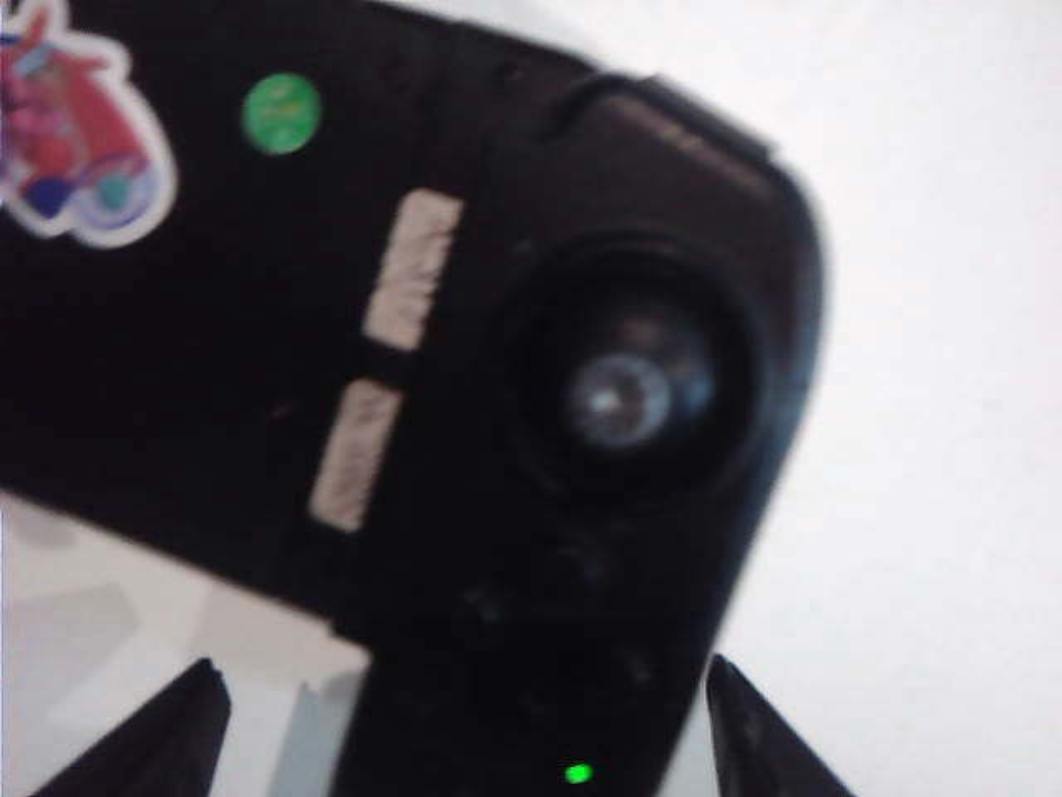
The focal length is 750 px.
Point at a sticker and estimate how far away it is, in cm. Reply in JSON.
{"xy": [87, 161], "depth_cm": 9.0}
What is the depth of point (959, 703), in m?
0.117
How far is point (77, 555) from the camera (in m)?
0.144
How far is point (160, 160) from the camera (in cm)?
8.8
